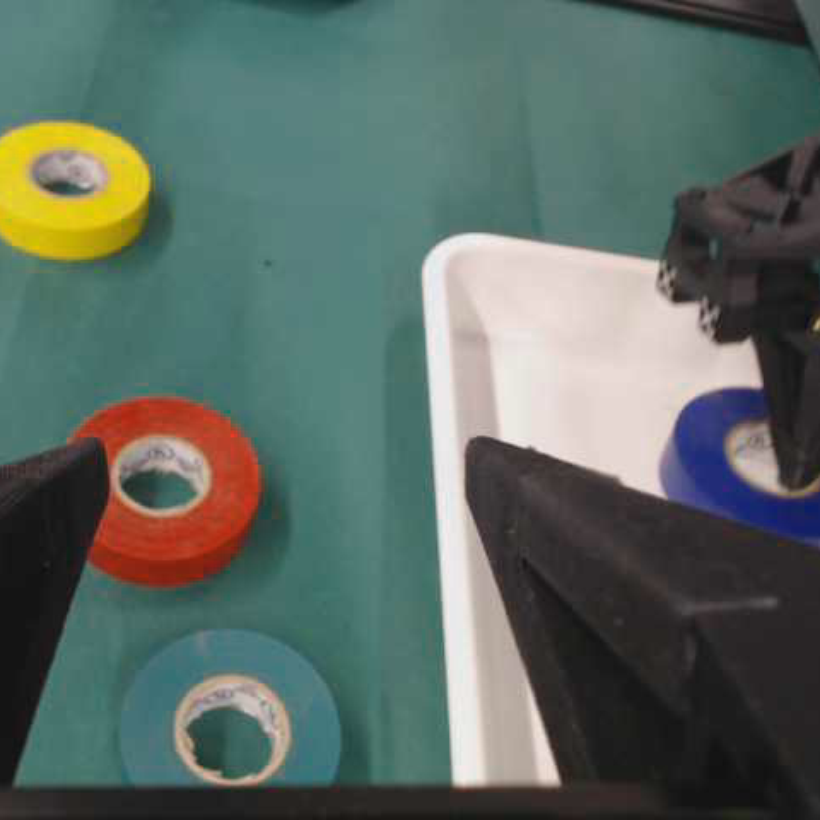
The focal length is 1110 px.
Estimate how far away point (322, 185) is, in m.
0.529
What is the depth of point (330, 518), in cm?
41.6
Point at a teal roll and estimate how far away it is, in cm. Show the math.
Position in the image: (226, 718)
Edges: (122, 707), (337, 707)
Apparent span = 337 − 122 = 215 px
Physical span ≈ 6.8 cm
Depth = focal length × physical span / apparent span = 1110 × 6.8 / 215 = 35.1 cm
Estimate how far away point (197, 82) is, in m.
0.558
